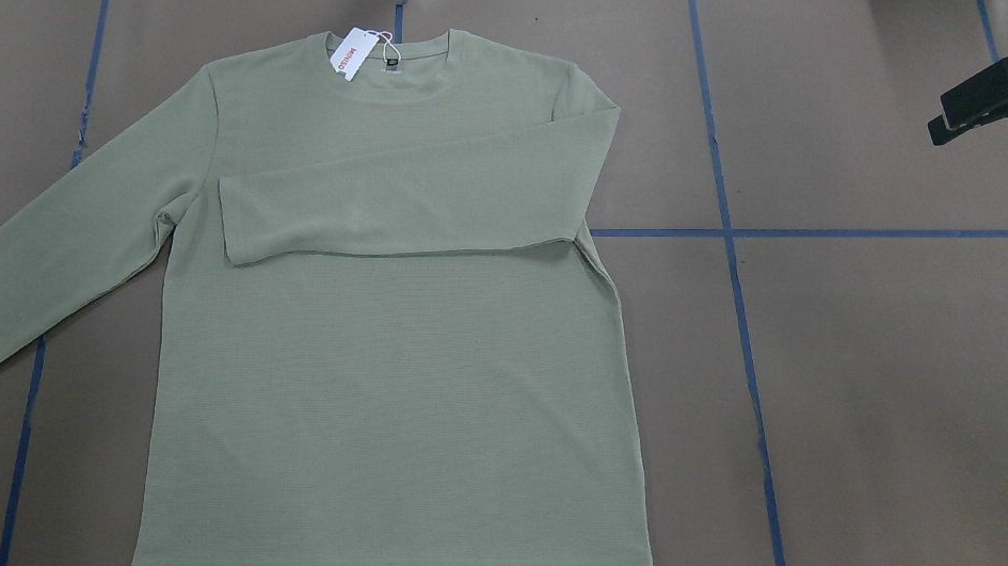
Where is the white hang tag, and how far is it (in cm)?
(355, 48), 98.4 cm
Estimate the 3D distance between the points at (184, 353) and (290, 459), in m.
0.174
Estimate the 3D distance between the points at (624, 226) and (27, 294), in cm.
70.7
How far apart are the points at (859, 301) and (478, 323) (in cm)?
44.6
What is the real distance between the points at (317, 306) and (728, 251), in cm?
49.4
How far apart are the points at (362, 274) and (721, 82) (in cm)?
54.2
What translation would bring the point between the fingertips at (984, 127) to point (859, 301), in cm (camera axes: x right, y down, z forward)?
3.9, 13.9, 24.2
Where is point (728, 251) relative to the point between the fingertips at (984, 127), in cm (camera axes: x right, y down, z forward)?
-10.4, 7.9, 26.7
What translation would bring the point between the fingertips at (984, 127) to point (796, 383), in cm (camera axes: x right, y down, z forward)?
-5.3, 23.2, 20.6
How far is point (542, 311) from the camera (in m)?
0.860
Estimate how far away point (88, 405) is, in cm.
82.0
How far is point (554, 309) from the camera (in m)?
0.863
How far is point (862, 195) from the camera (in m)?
0.929
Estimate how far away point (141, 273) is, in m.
0.871
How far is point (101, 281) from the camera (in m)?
0.863
